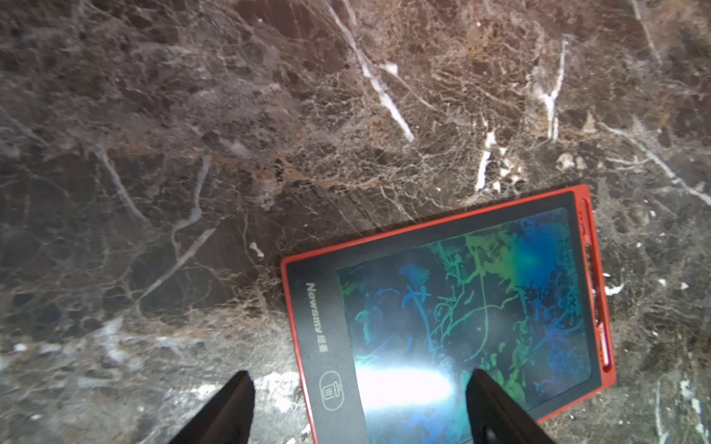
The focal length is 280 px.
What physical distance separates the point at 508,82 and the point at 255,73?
162mm

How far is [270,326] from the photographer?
5.87 inches

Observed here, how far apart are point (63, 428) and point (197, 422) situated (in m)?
0.112

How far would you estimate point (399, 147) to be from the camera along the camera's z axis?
16.9 cm

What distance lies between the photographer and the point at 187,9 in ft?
0.463

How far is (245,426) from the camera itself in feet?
0.293

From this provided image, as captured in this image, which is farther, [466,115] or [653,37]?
[653,37]

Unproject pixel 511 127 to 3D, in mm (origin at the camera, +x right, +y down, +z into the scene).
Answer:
(106, -60, 191)

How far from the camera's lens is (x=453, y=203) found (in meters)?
0.179

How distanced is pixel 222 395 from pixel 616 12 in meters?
0.341

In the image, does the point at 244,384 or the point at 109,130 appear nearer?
the point at 244,384

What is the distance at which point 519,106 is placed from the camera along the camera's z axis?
7.60 inches

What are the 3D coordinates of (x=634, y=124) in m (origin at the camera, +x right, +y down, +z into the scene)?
(0.222, -0.072, 0.222)

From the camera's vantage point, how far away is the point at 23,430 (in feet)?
0.399

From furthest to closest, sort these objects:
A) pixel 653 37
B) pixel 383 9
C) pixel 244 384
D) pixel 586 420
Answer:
pixel 653 37
pixel 586 420
pixel 383 9
pixel 244 384

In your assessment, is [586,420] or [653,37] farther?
[653,37]

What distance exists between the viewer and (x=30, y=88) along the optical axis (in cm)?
12.4

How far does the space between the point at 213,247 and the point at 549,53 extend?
250mm

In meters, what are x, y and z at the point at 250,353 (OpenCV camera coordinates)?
(-0.054, 0.064, 0.146)

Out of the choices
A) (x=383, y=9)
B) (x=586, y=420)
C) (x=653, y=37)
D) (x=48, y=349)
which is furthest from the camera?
(x=653, y=37)

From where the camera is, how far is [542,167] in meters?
0.197

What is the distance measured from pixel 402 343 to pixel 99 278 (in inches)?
6.07
